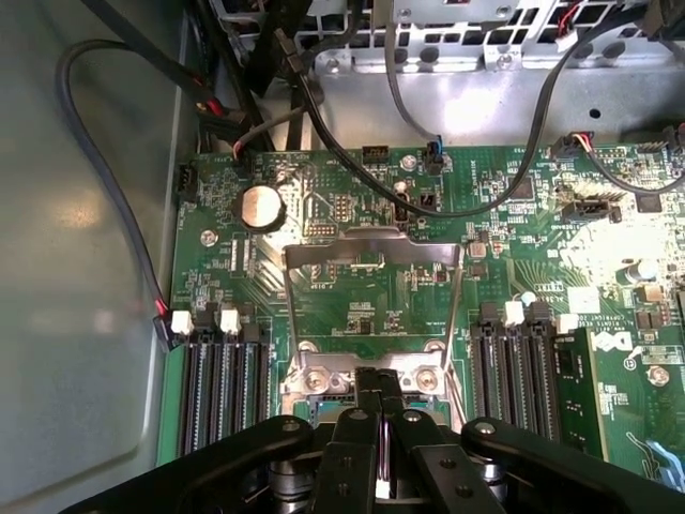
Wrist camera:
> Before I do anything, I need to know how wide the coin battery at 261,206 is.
Roughly 0.021 meters
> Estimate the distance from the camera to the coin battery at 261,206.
Roughly 0.194 meters
